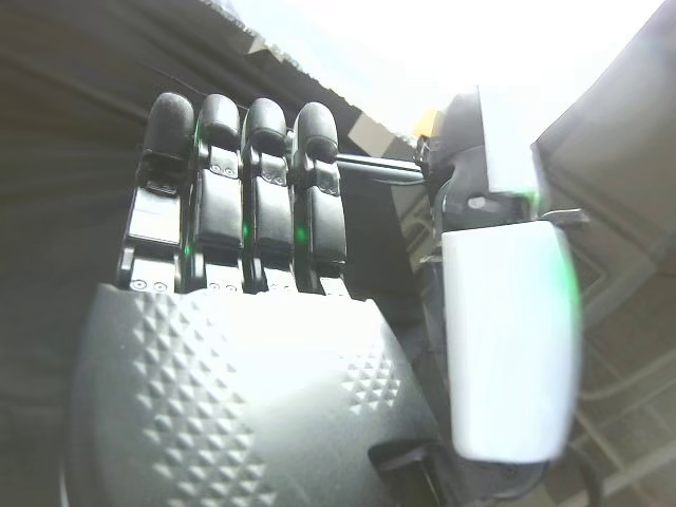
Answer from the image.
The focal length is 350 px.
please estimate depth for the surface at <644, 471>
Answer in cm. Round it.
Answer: 153 centimeters.
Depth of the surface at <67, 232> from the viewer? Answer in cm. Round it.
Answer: 46 centimeters.
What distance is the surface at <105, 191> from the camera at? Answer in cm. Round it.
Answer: 52 centimeters.
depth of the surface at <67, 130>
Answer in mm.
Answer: 489 millimeters.
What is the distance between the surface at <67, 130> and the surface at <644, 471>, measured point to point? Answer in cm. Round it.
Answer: 231 centimeters.
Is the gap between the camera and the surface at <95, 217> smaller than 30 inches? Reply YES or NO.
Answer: YES.
